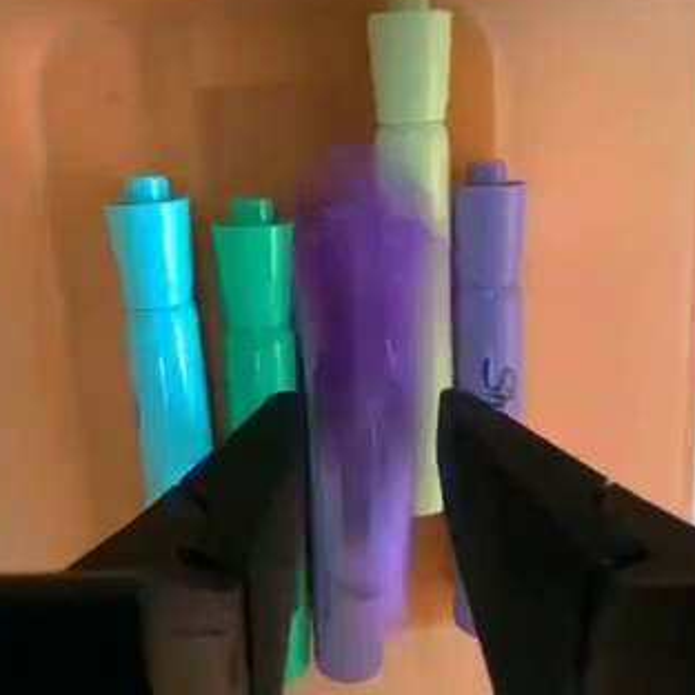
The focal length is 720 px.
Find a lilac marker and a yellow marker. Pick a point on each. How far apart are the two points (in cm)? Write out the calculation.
Lilac marker: at (487, 296), depth ~ 16.7 cm
Yellow marker: at (411, 118), depth ~ 15.9 cm
Difference in the image plane ~ 4.3 cm
Depth difference = 16.7 - 15.9 = 0.8 cm
Straight-line distance = sqrt(difference in the image plane**2 + depth difference**2) = sqrt(4.3**2 + 0.8**2) = 4.4 cm
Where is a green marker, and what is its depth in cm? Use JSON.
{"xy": [249, 296], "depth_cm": 16.3}
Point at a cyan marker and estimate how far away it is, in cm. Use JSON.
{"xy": [158, 329], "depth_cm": 16.4}
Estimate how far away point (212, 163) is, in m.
0.17
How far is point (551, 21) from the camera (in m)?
0.17
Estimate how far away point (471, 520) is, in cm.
8.8
